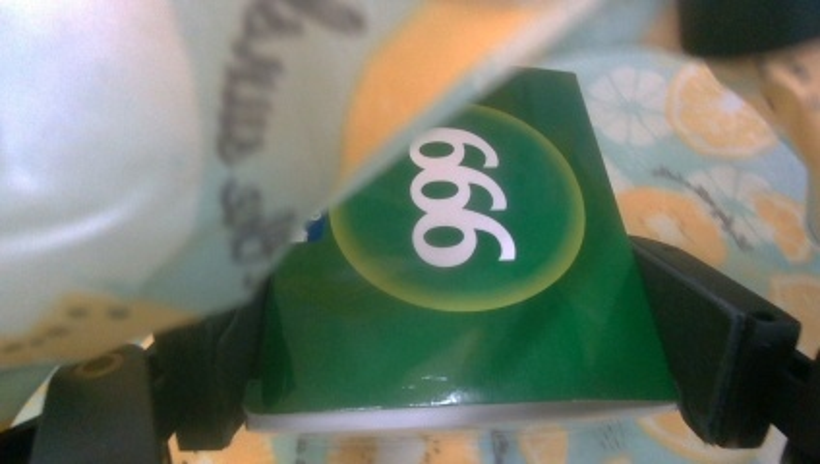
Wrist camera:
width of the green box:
3 in.
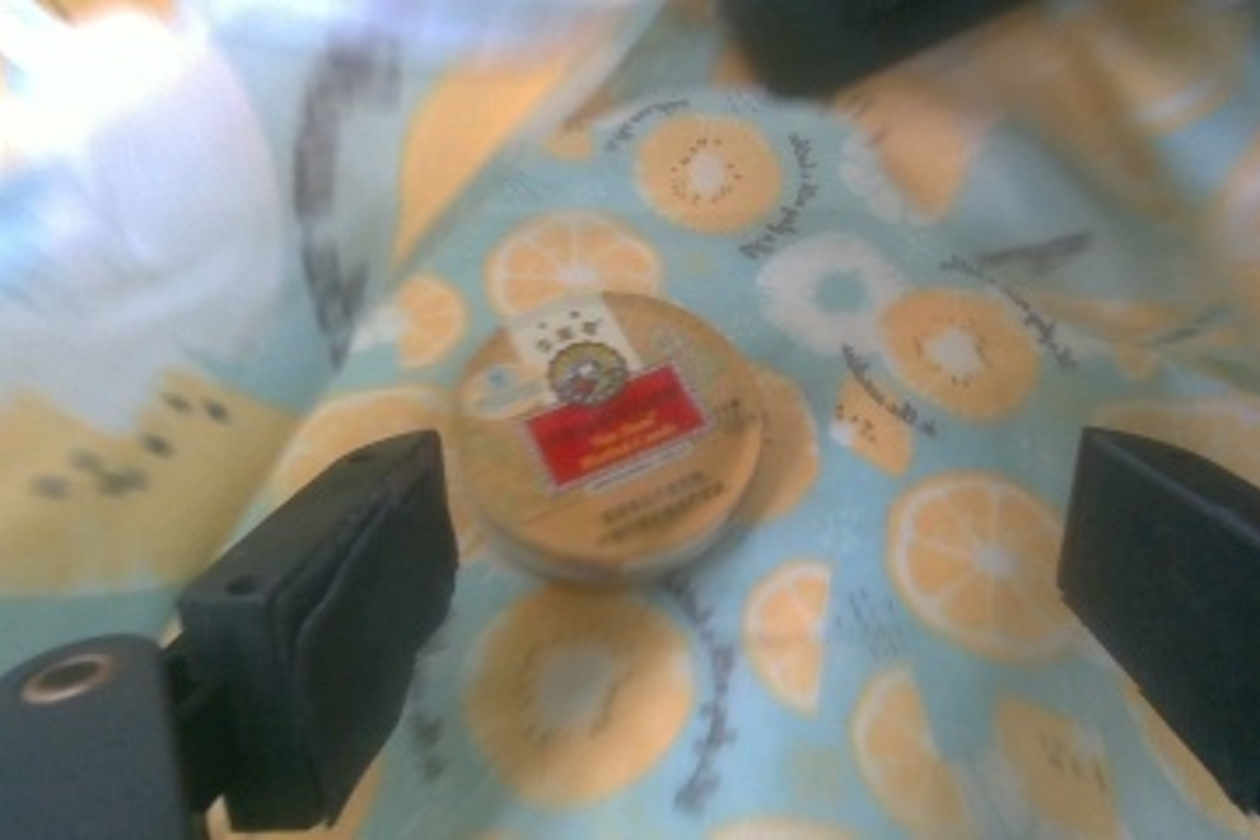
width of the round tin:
3 in.
